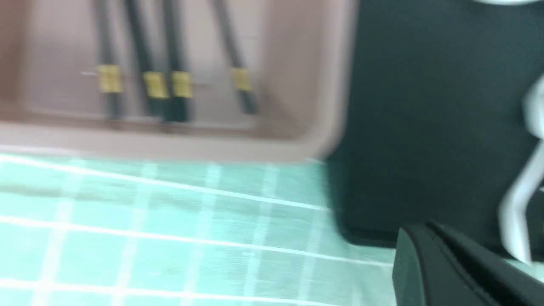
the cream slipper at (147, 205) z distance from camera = not in frame
